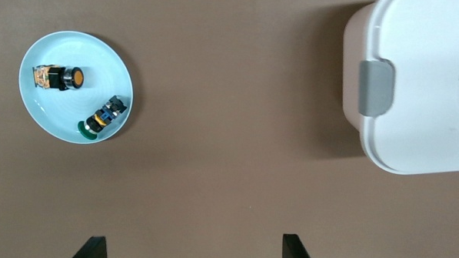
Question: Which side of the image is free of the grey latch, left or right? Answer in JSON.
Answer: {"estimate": "left"}

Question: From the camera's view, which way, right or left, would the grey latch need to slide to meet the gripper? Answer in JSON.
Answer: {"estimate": "left"}

